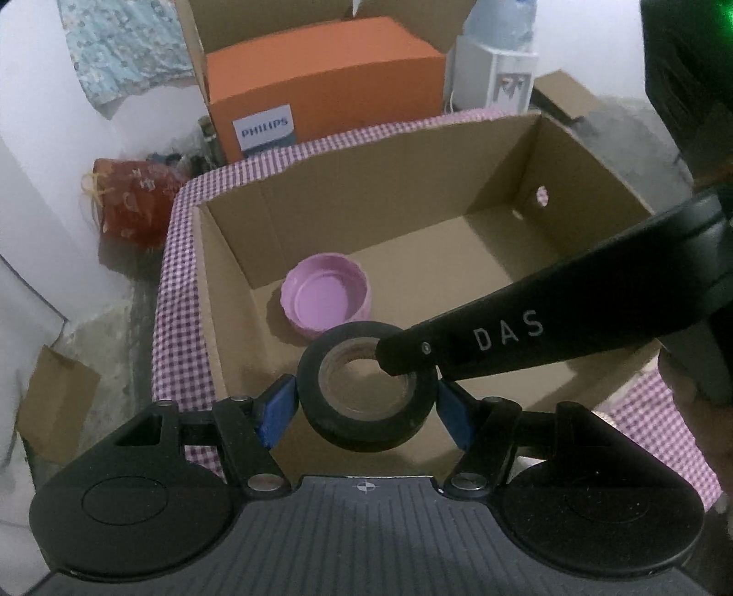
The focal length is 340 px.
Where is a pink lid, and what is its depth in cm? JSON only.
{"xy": [325, 303], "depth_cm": 27.6}
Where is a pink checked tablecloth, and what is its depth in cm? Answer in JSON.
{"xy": [174, 284], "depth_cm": 31.3}
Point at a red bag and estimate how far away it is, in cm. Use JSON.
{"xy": [128, 202], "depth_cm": 69.4}
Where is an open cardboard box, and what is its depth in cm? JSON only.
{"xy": [366, 197], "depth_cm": 27.1}
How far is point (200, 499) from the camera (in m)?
0.051
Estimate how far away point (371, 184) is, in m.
0.261
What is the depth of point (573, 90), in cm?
124.5
